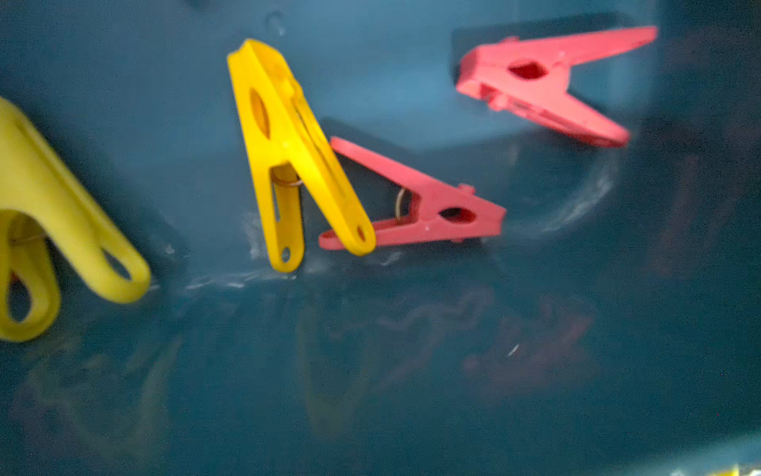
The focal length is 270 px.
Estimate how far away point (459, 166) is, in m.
0.088
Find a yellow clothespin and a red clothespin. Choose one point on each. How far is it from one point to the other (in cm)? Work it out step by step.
Yellow clothespin: pixel (291, 156), depth ≈ 6.6 cm
Red clothespin: pixel (450, 214), depth ≈ 8.4 cm
Gap across the image ≈ 4.6 cm
Depth gap = 8.4 − 6.6 = 1.8 cm
Distance = √(gap across the image² + depth gap²) = √(4.6² + 1.8²) = 4.9 cm
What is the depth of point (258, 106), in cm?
6.9
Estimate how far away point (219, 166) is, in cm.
8.1
